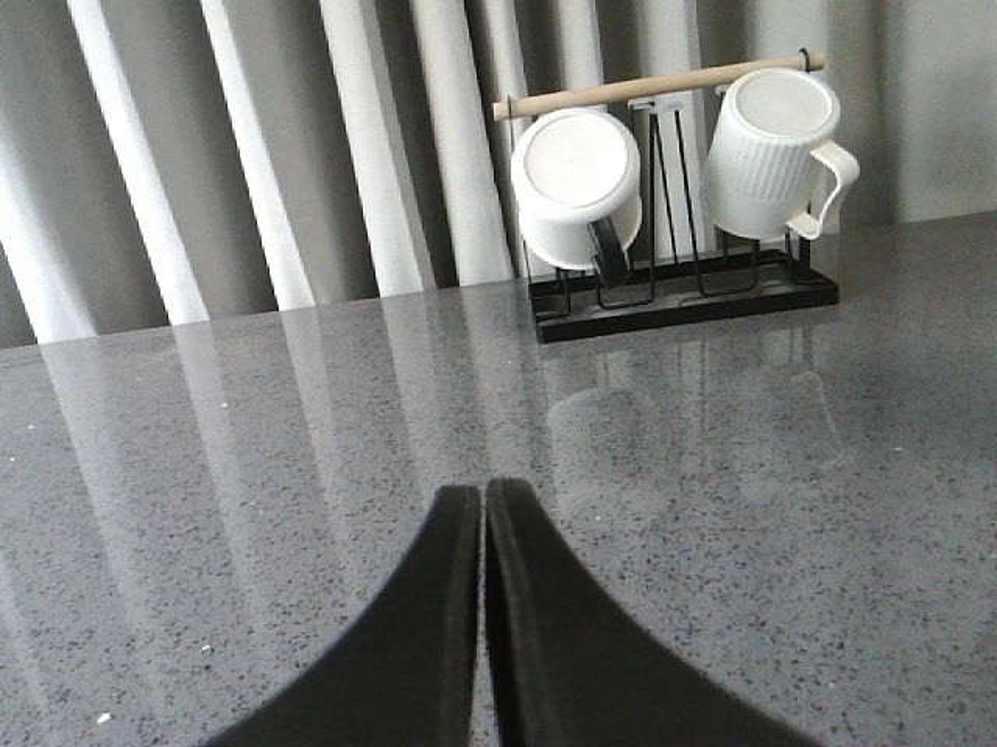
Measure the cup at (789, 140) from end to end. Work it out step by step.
True span ~ 11.8 cm
Edges: (763, 239), (808, 74)
Span in the image = sqrt((808 - 763)**2 + (239 - 74)**2) = 171 px
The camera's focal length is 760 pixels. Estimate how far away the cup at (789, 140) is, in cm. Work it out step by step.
Distance from the camera = focal length * true span / span in the image = 760 * 11.8 / 171 = 52.4 cm
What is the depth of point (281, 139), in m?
0.74
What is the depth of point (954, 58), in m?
0.72
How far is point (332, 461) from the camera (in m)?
0.44
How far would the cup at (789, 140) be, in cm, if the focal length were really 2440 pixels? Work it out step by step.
Distance from the camera = focal length * true span / span in the image = 2440 * 11.8 / 171 = 168.4 cm
